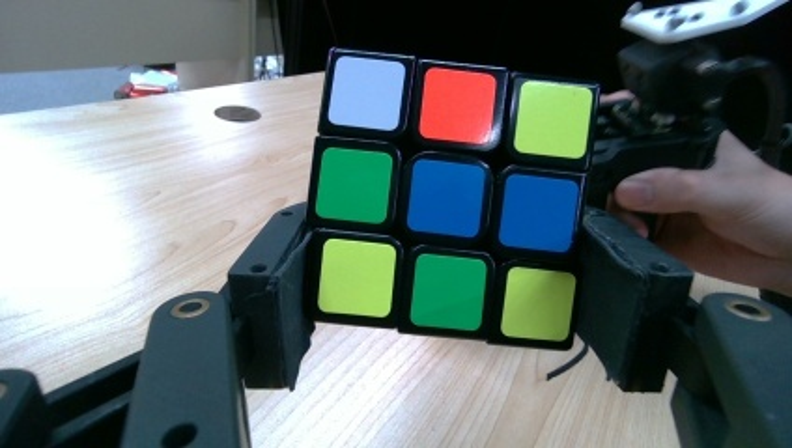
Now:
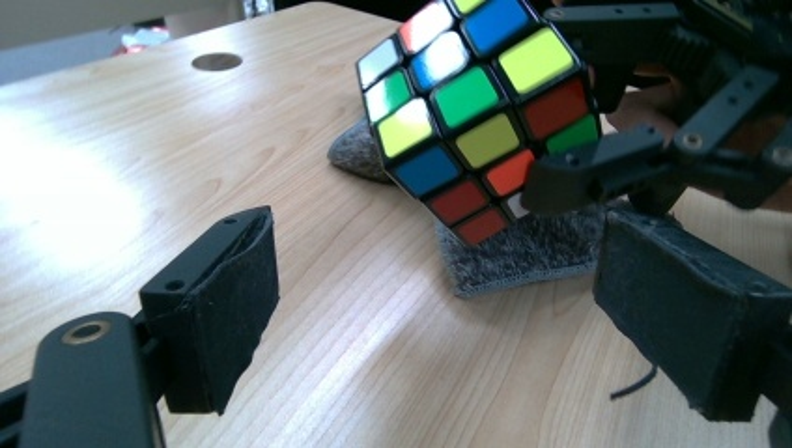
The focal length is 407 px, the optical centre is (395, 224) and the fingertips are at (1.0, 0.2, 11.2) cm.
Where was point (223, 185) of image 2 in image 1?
[237, 227]
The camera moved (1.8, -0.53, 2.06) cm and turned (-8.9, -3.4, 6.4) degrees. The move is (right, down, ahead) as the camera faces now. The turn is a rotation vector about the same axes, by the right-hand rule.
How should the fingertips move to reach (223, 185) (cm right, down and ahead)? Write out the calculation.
In image 1: (237, 227)
Lens distortion: small
Corrected for the turn = (237, 227) rotated by (8.9, 3.4, -6.4) degrees = (261, 180)
Shift in x = 261 - 223 = 38 px
Pixels from centre = 261 - 395 = -134 px
Depth = (focal length * move right - pixels from centre * move ahead) / shift = (407 * 1.8 - (-134) * 2.06) / 38 = (732.6 - (-276.04)) / 38 = 1008.64 / 38 = 26.5 cm
Right of the camera = (x - centre x) * depth / focal length = (223 - 395) * 26.5 / 407 = -11.2 cm
Down from the camera = (y - centre y) * depth / focal length = (185 - 224) * 26.5 / 407 = -2.5 cm
From the fingertips = (right, down, depth) - fingertips = (-11.2, -2.5, 26.5) - (1.0, 0.2, 11.2) = (-12.2, -2.7, 15.3) cm
Would the fingertips close on that exact spot? no
